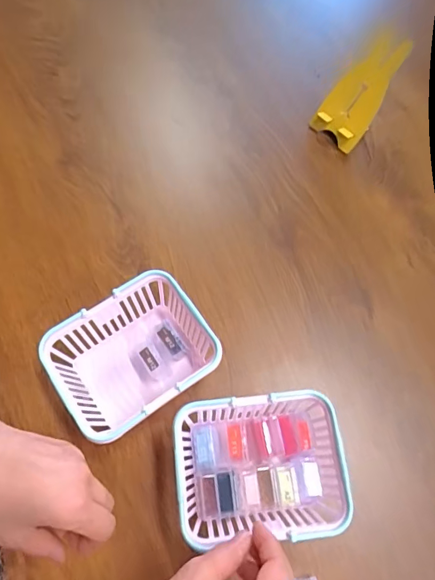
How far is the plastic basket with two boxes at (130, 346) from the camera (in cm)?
47.5
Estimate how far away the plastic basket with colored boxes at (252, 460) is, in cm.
44.1
